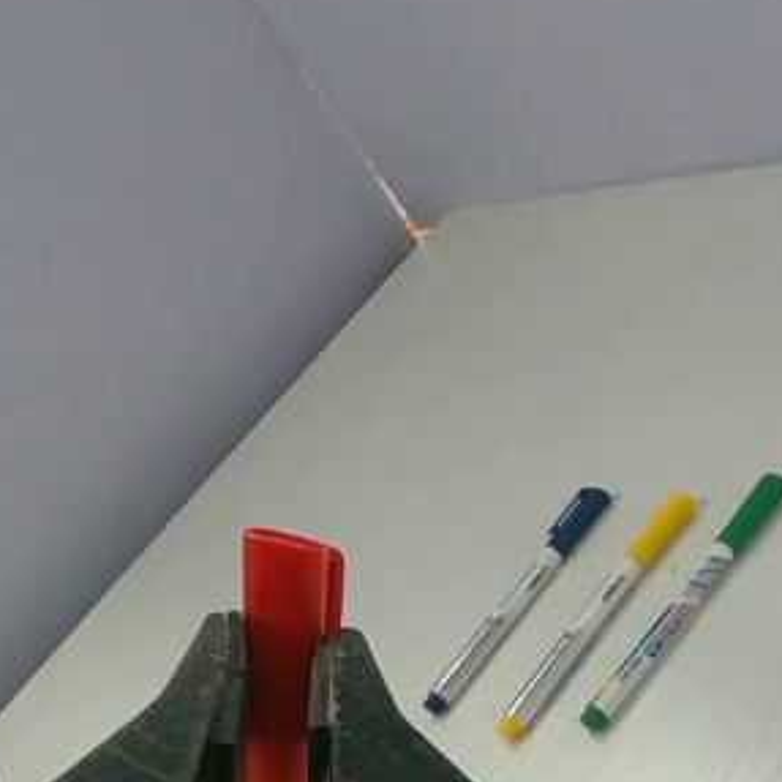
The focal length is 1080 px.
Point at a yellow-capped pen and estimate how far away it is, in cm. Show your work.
Pixel: (527, 704)
Endpoints: (505, 734), (688, 496)
Apparent size = sqrt((688 - 505)**2 + (734 - 496)**2) = 300 px
Actual size ~ 13.9 cm
Depth = focal length * actual size / apparent size = 1080 * 13.9 / 300 = 50.0 cm
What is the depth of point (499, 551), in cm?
55.8
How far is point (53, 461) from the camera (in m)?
0.815
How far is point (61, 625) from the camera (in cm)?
83.4
